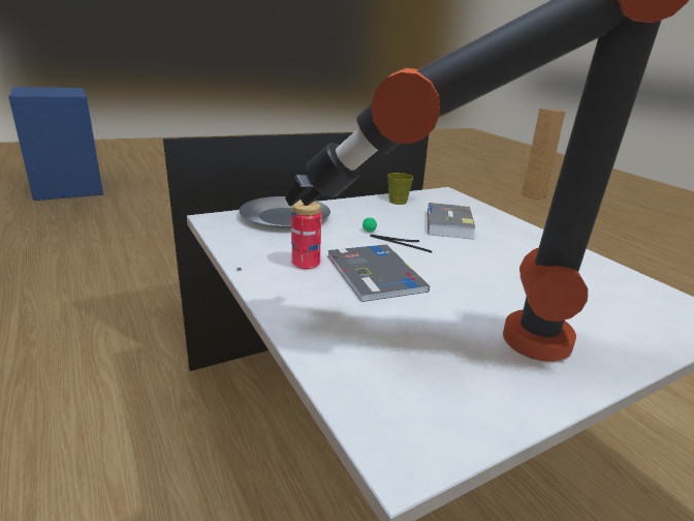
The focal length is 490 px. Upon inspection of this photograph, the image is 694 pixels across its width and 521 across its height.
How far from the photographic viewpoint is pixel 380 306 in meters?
0.97

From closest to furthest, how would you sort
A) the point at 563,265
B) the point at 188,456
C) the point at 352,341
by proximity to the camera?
the point at 563,265
the point at 352,341
the point at 188,456

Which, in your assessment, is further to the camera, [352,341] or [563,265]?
[352,341]

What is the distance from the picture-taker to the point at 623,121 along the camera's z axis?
0.67 meters

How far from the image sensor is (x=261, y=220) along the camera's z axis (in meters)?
1.35

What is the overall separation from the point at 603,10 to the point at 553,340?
50.9 cm

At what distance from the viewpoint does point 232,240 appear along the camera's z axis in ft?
4.05

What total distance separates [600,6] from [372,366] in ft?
2.00

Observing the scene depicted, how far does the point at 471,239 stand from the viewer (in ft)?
4.32

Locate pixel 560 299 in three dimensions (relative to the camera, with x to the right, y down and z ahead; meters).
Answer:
(0.351, 0.064, 0.774)

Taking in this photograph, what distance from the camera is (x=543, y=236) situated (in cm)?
78.6

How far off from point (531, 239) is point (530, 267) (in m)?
0.57

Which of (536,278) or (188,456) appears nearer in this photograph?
(536,278)

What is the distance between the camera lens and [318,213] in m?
1.07

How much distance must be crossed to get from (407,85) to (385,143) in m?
0.09

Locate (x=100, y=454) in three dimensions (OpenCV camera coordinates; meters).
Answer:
(-0.693, 0.548, 1.435)

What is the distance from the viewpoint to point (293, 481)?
4.458ft

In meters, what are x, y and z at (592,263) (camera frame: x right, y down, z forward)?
(0.635, 0.007, 1.209)

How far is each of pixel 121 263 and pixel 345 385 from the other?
2.12m

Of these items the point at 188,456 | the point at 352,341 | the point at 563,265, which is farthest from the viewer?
the point at 188,456

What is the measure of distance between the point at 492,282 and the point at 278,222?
601mm

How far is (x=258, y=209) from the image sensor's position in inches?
56.13
